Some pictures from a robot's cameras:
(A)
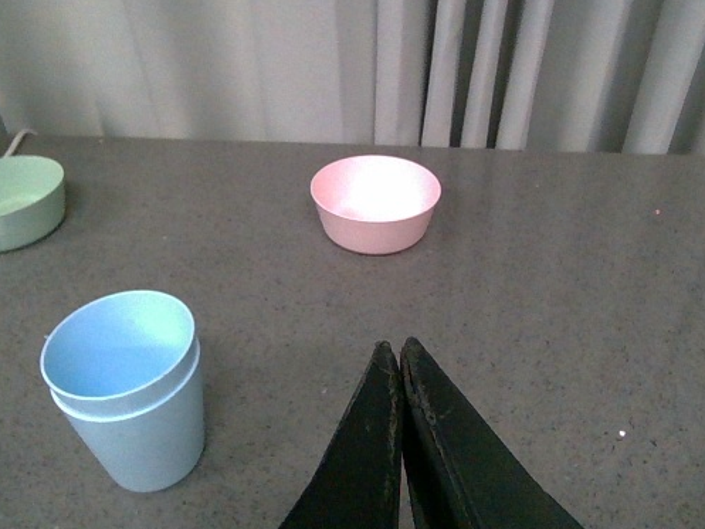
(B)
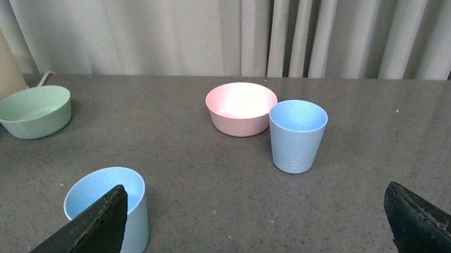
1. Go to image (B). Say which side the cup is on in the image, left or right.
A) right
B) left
A) right
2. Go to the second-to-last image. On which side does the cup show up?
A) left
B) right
A) left
